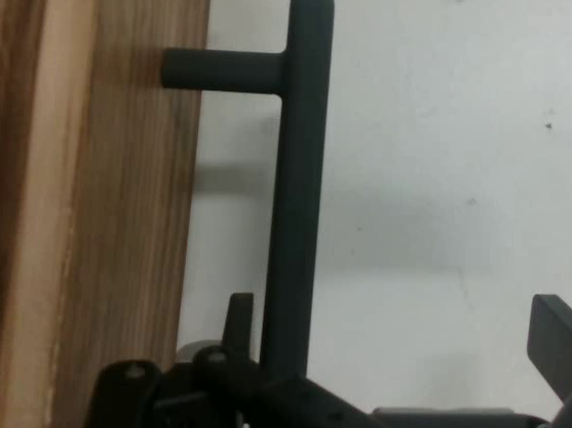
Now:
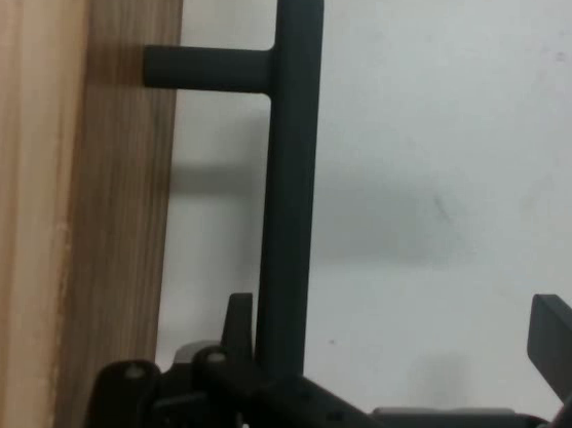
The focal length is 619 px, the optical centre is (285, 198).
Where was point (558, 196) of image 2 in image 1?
out of view
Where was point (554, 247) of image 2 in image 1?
out of view
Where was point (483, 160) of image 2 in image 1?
out of view
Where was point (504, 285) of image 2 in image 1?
out of view
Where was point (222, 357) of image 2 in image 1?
on the gripper
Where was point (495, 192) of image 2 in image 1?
out of view
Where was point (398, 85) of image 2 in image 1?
out of view
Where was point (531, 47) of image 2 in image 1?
out of view
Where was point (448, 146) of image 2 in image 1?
out of view
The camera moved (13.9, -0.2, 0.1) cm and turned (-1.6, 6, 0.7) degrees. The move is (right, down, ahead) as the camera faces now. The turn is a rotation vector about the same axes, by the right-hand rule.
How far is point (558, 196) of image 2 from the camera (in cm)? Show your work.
Match in image 1: out of view, so can't triangulate
Depth ≈ 26.4 cm
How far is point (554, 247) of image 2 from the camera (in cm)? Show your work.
Match in image 1: out of view, so can't triangulate
Depth ≈ 26.1 cm
